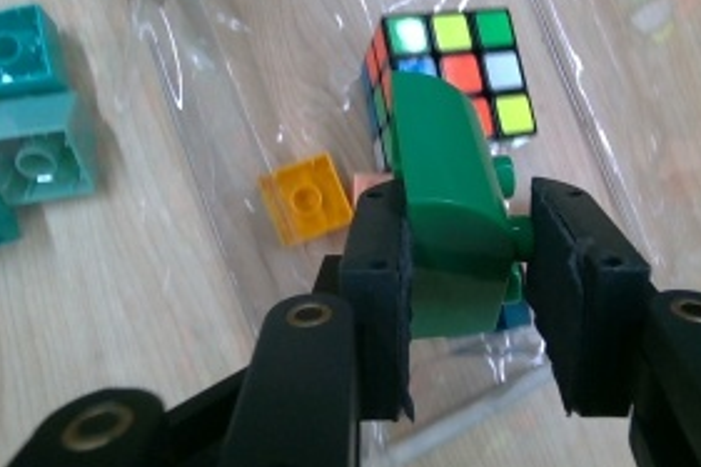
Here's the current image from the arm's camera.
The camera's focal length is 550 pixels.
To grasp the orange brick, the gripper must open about 33 mm.
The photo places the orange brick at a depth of 229 mm.
